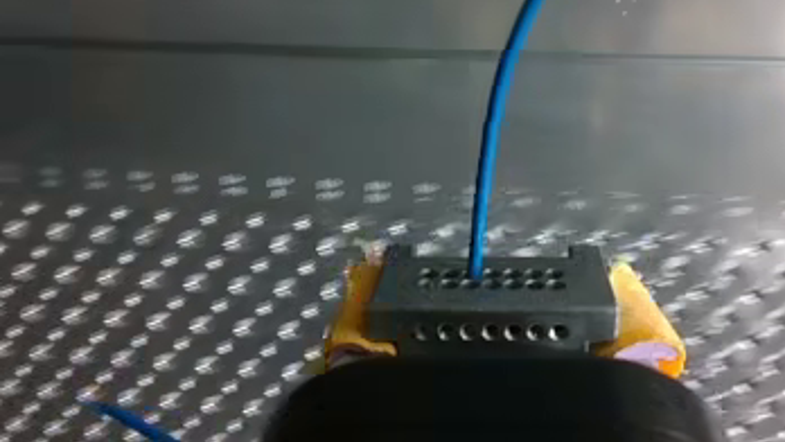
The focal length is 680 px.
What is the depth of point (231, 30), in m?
0.259
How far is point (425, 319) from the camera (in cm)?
10.6
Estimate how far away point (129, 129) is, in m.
0.275
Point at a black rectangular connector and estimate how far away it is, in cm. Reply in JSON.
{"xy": [540, 307], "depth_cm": 10.7}
